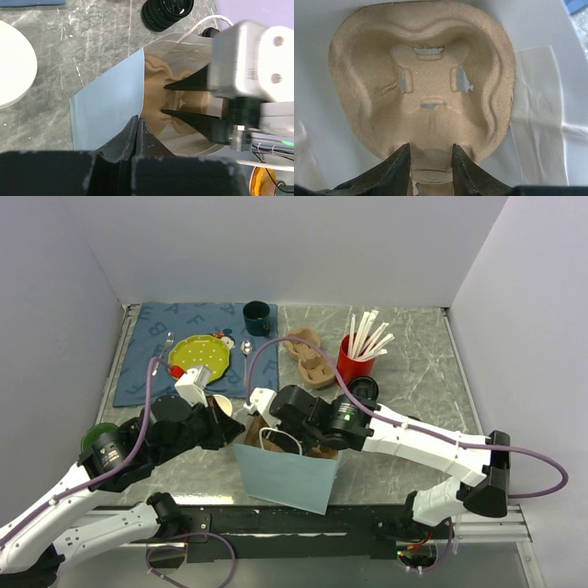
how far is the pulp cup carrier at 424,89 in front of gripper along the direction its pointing Around 40mm
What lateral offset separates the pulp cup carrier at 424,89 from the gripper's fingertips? Left by 6mm
